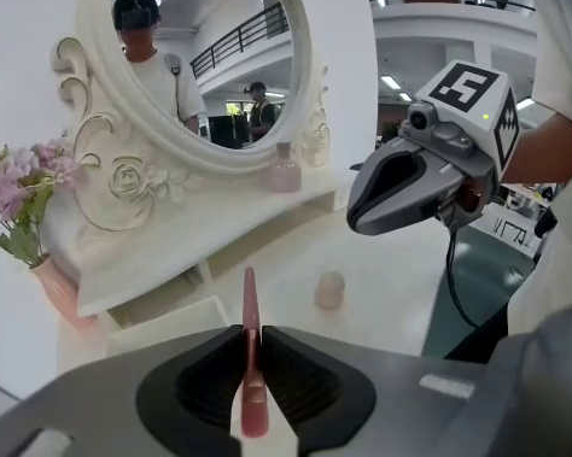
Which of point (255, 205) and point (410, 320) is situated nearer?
point (410, 320)

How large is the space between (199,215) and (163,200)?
0.069m

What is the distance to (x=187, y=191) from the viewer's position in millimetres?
289

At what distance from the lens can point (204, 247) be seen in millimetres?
221

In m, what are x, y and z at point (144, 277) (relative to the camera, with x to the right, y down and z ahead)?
(-0.161, 0.056, 0.166)

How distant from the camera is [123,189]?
0.633 ft

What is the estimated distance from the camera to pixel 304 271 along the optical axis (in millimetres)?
316

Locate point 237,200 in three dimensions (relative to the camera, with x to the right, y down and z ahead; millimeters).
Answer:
(-98, -58, 361)

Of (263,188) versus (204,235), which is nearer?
(204,235)

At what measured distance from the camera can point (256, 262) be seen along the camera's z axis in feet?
1.092

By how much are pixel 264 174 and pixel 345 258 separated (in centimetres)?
25.4

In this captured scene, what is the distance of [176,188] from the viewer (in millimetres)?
272

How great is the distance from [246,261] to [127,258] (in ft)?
0.670

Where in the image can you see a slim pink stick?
(250, 299)

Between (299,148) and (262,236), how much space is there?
270 millimetres

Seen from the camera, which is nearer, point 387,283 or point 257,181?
point 387,283

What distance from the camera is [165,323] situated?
165 millimetres

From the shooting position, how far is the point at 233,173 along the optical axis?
13.70 inches
